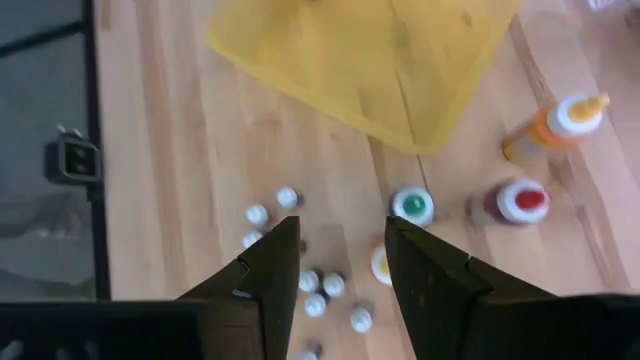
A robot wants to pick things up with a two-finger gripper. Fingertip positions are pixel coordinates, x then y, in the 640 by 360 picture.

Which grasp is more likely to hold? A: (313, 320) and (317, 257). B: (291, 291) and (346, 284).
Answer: A

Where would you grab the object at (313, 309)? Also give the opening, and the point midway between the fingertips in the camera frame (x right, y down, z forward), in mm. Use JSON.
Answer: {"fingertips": [[314, 322], [323, 256]], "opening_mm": 61, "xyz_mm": [1, 106, 312]}

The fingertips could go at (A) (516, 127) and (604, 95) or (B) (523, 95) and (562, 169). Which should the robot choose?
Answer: A

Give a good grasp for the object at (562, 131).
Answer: [[542, 87], [584, 160]]

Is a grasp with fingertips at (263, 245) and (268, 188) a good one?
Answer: Yes

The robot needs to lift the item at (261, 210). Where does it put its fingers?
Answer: [[263, 234], [268, 197]]

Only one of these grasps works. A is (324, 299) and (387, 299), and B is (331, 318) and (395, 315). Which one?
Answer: B

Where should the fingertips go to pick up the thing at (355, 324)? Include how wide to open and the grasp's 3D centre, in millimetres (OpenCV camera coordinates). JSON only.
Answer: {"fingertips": [[343, 307], [382, 319]], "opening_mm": 37, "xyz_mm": [42, 125, 300]}

